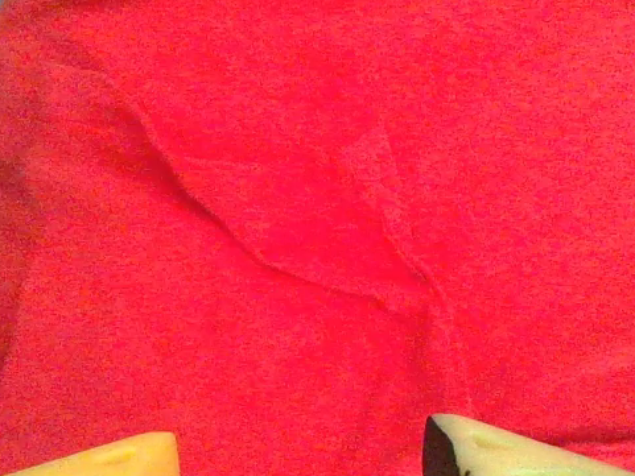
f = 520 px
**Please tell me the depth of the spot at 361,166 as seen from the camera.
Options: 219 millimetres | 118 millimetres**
219 millimetres

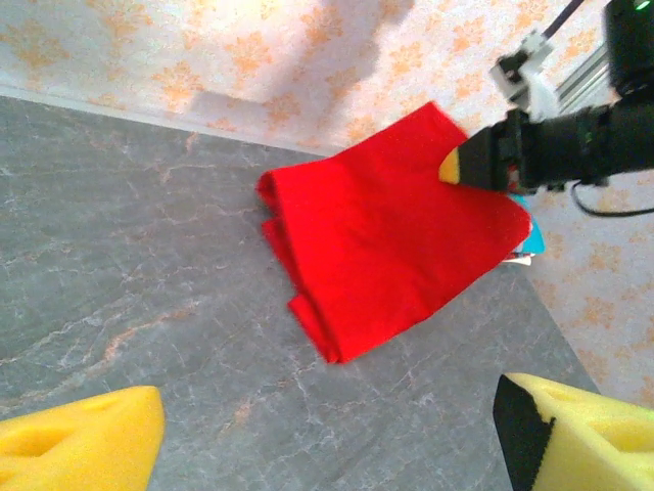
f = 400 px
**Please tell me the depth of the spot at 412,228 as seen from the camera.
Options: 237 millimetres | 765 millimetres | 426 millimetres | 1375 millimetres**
426 millimetres

